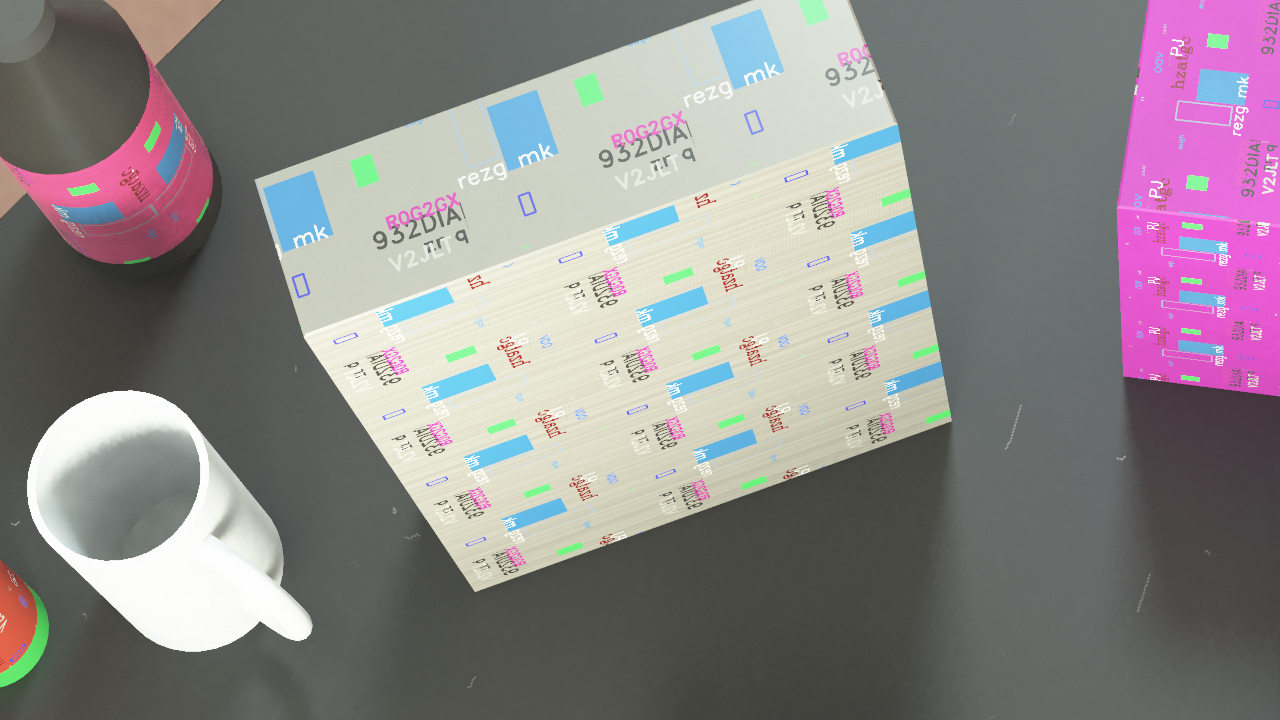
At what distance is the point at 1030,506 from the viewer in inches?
51.51

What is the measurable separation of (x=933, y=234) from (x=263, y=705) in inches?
12.06

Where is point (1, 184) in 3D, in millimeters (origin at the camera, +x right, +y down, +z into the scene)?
(-352, -97, 1974)

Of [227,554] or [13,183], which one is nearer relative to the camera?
[227,554]

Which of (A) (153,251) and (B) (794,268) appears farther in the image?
(A) (153,251)

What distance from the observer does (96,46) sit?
1.265 m

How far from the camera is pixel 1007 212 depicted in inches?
53.06

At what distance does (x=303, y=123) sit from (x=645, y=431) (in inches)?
9.73

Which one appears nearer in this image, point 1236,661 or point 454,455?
point 454,455

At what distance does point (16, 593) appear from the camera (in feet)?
4.294

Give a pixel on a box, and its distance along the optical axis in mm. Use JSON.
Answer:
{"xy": [623, 285], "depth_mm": 1106}

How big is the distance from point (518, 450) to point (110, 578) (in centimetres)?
15.4

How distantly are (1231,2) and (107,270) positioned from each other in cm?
45.9

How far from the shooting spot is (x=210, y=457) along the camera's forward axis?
1244mm

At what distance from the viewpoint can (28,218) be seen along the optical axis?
55.27 inches

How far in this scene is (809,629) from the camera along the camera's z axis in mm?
1305

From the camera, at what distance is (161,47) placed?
200.8cm

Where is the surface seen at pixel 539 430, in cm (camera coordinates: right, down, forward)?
(-3.4, 2.4, 119.6)
